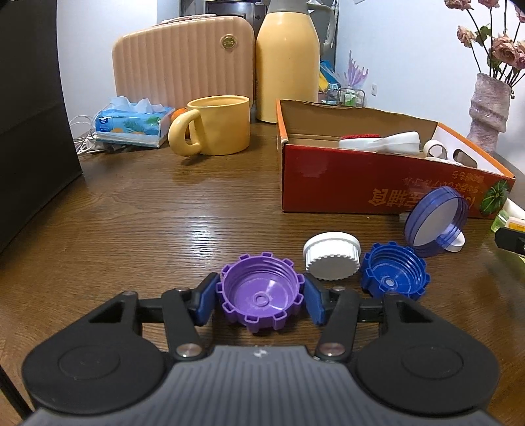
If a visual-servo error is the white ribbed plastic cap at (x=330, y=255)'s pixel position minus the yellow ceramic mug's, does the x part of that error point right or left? Right.
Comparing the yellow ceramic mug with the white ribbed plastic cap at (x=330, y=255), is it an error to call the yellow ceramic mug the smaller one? Yes.
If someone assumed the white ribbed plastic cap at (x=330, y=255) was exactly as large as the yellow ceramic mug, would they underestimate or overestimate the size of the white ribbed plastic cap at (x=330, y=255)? Overestimate.
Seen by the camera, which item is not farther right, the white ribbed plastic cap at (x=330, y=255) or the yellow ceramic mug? The yellow ceramic mug.
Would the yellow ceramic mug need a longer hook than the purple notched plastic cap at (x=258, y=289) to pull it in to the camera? Yes.
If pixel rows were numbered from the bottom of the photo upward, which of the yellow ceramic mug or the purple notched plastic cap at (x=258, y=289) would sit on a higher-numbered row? The yellow ceramic mug.
